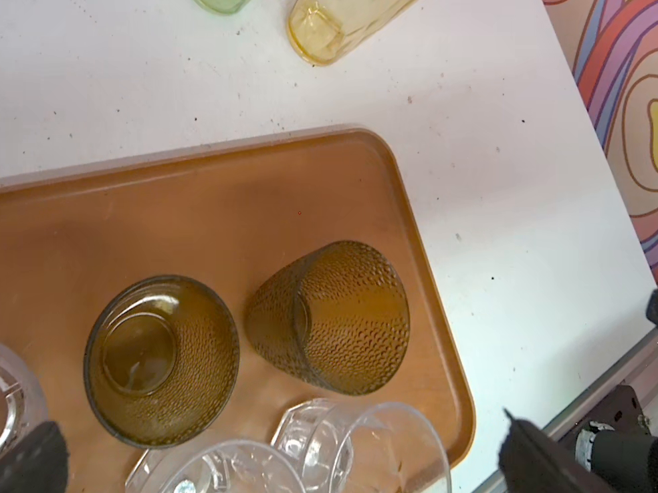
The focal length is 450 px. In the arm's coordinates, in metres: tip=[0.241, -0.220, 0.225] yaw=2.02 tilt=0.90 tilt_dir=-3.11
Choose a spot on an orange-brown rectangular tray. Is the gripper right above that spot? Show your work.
Orange-brown rectangular tray: at (9, 264)
Where the gripper would land: (119, 392)
Error right in the picture ≈ -0.069 m
Error up in the picture ≈ 0.067 m
Picture right, in the arm's axes = (cos(yaw), sin(yaw)) = (cos(2.02), sin(2.02)) = (-0.434, 0.901)
Picture up, in the arm's axes = (-sin(yaw), cos(yaw)) = (-0.901, -0.434)
Move = error right × picture right + error up × picture up = -0.069 × (-0.434, 0.901) + 0.067 × (-0.901, -0.434) = (-0.030, -0.091) m
Target = tip + move = (0.241, -0.220) + (-0.030, -0.091) = (0.211, -0.311) m
Distance to move = √((-0.030)² + (-0.091)²) = 0.096 m
Lined up (within 0.02 m)? 0.096 ≥ 0.02, so no
